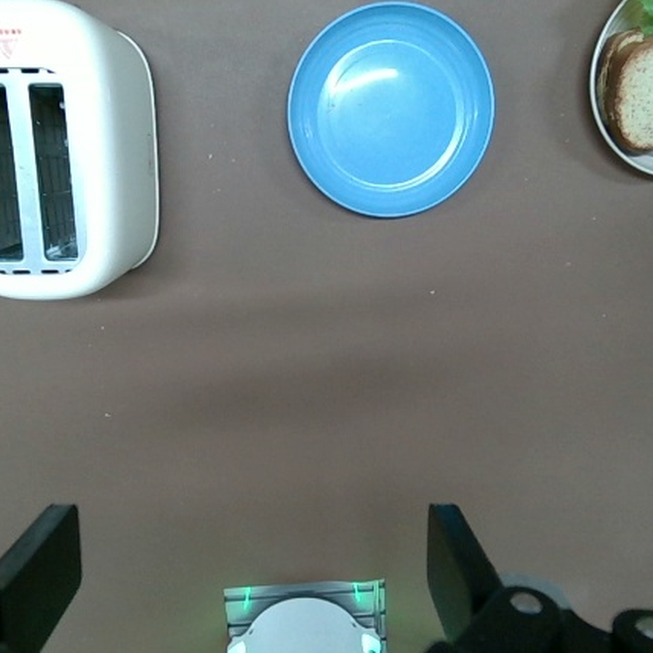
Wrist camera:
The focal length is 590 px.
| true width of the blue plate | 7.8 inches |
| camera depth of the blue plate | 22.7 inches |
